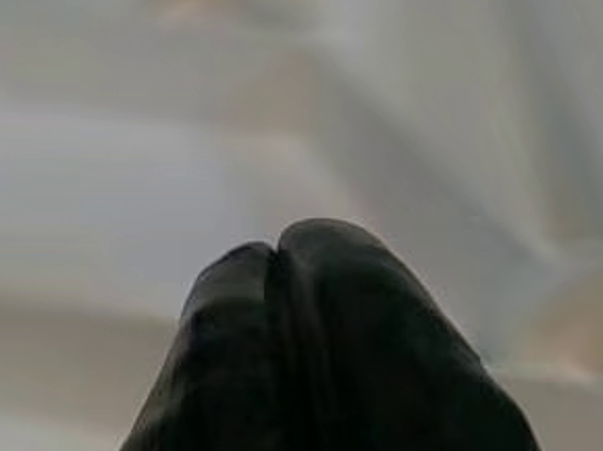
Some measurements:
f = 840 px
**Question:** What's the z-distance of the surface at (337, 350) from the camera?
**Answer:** 2.8 inches

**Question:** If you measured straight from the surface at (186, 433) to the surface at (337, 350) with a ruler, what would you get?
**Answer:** 0.6 inches

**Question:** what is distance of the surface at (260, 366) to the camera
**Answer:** 2.8 inches

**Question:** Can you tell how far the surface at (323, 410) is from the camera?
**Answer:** 2.7 inches

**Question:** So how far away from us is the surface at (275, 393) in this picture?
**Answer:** 2.7 inches

